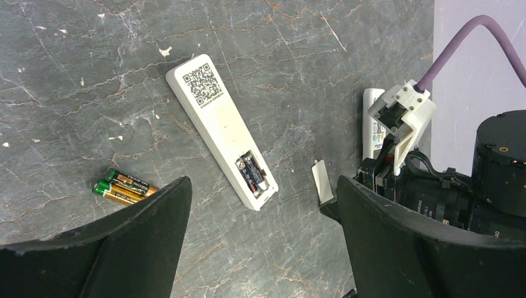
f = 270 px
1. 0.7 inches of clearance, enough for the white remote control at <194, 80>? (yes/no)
No.
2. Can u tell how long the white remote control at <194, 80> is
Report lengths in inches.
I'd guess 6 inches.
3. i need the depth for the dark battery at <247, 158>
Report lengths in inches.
Close to 10 inches.
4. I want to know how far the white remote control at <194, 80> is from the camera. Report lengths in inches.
Roughly 8 inches from the viewpoint.
